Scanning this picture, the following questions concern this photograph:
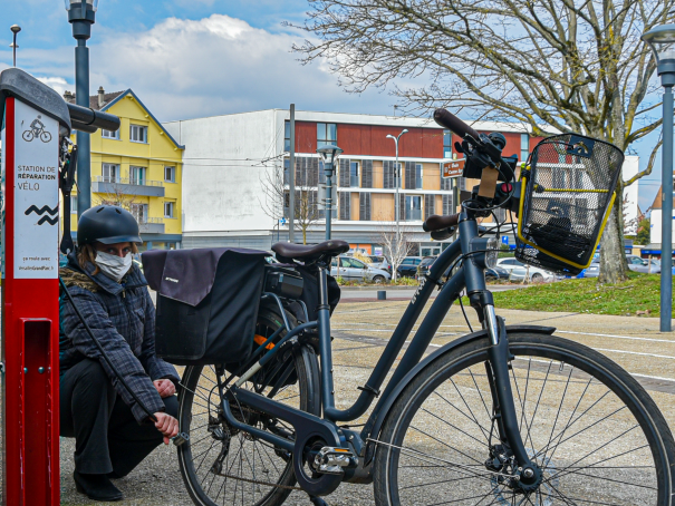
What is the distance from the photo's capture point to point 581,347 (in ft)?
8.30

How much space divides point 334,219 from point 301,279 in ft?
227

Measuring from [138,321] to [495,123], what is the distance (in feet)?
64.0

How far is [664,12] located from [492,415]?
18.0 metres

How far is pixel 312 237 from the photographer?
61465 mm

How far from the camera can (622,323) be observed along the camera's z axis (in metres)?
14.3

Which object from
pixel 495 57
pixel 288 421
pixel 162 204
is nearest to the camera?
pixel 288 421

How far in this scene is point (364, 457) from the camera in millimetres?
2715

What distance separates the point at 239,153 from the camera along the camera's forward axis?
72.5 metres

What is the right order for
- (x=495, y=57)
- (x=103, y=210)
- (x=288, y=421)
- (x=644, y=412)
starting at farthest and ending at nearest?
(x=495, y=57), (x=103, y=210), (x=288, y=421), (x=644, y=412)

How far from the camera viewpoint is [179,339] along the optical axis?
11.3 feet

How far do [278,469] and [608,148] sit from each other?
1709 millimetres

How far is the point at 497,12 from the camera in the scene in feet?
62.1

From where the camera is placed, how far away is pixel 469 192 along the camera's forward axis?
9.18 ft

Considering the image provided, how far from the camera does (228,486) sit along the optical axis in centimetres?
351

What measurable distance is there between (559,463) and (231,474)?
138 cm

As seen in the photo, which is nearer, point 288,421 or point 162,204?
point 288,421

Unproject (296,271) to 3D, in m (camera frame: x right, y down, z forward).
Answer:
(-0.17, 0.07, 3.41)

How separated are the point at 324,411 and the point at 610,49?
16919 mm

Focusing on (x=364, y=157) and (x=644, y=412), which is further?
(x=364, y=157)

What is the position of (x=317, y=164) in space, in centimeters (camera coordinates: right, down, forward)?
(-168, -736, 7151)

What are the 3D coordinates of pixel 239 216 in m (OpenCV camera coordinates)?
(-8.34, -3.06, 72.60)

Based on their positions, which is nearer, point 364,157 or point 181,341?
point 181,341
